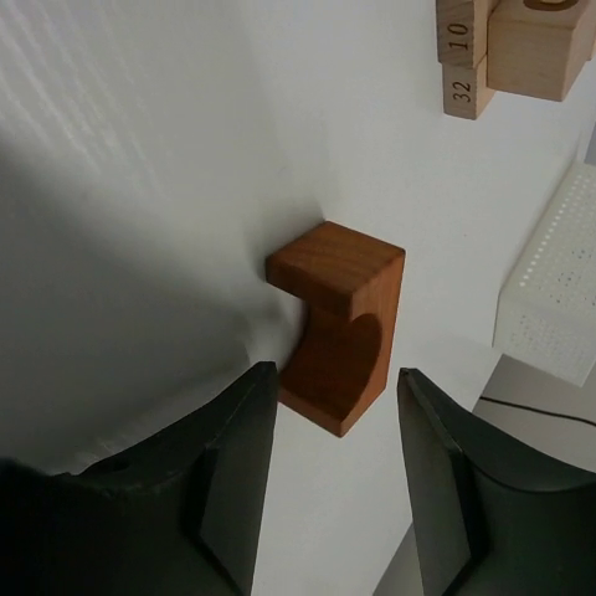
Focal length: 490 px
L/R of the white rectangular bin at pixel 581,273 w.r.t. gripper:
Right
